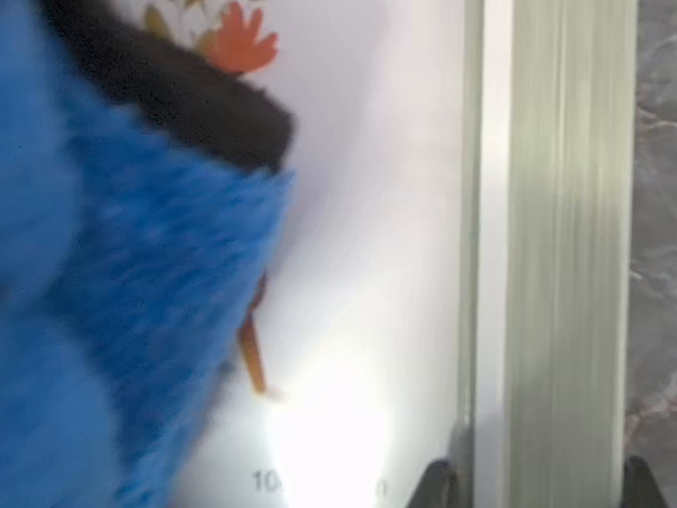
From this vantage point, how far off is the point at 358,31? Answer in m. Approx. 0.098 m
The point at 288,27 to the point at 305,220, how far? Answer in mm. Approx. 31 mm
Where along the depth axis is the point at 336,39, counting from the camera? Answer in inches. Approx. 3.9 in
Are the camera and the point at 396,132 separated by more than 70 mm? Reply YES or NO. YES
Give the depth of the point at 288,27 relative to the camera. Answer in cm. Approx. 10.2 cm
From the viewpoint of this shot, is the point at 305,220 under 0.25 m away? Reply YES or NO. YES
